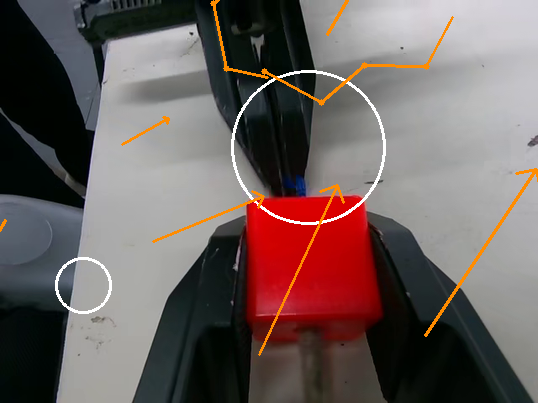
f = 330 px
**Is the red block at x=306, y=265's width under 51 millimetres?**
yep

